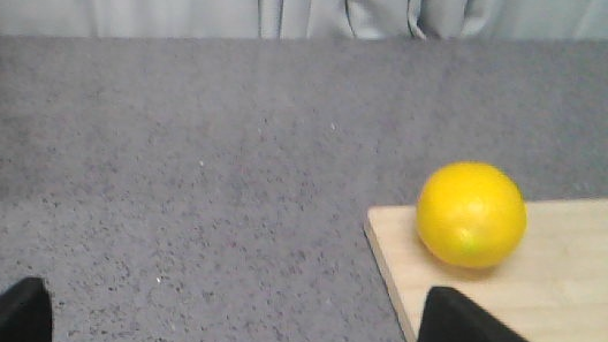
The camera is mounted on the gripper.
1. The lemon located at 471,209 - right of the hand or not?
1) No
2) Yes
2) Yes
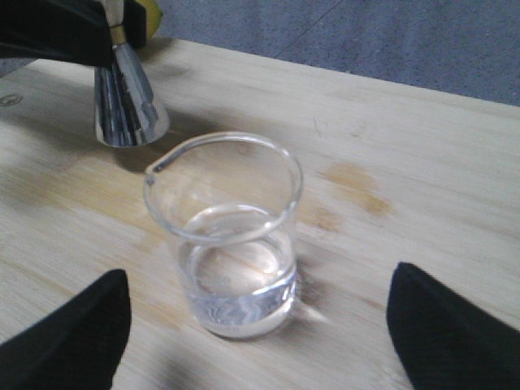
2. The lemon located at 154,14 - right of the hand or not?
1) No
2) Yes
1) No
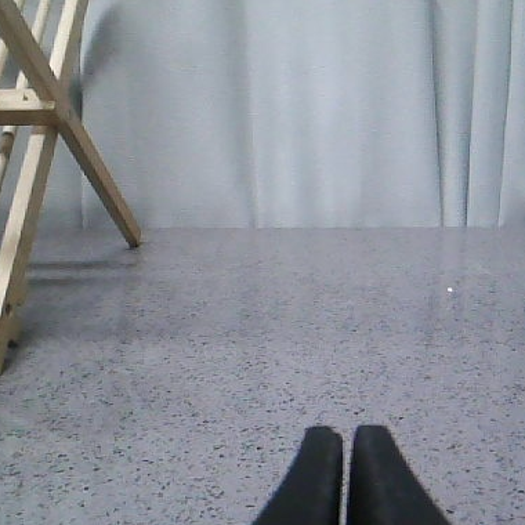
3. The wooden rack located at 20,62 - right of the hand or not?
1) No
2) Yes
1) No
